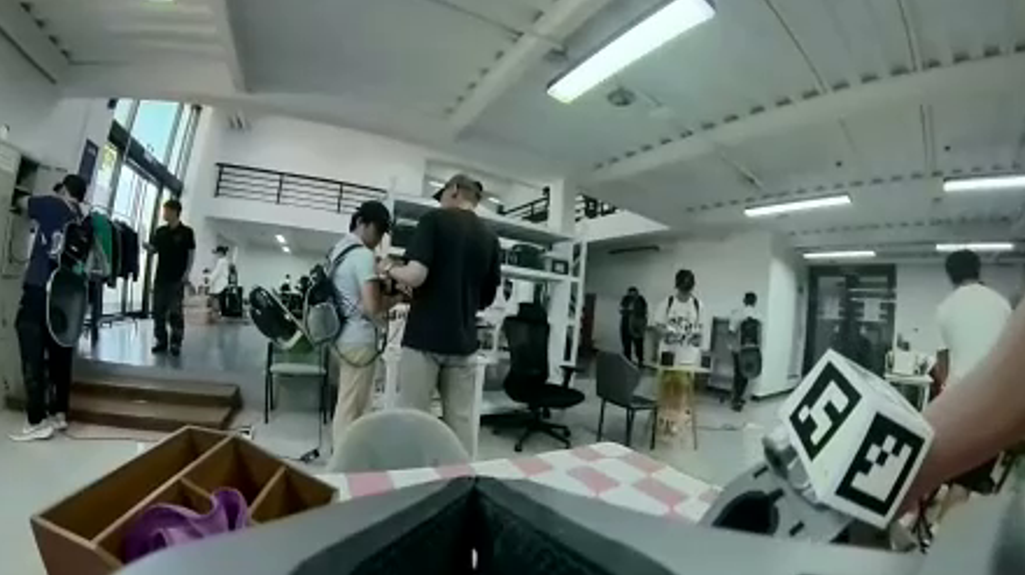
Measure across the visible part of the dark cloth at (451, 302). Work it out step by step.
Real size ≈ 64.9 cm
Endpoints: (449, 355), (457, 211)
Size in the image = √((457 − 449)² + (355 − 211)²) = 144 px
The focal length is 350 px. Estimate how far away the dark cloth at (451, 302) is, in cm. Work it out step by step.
Distance = focal length × real size ÷ size in the image = 350 × 64.9 ÷ 144 = 157.7 cm
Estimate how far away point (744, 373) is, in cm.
409.9
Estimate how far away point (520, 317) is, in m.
2.929
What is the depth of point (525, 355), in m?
2.900
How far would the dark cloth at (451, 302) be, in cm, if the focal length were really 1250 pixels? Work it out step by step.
Distance = focal length × real size ÷ size in the image = 1250 × 64.9 ÷ 144 = 563.4 cm
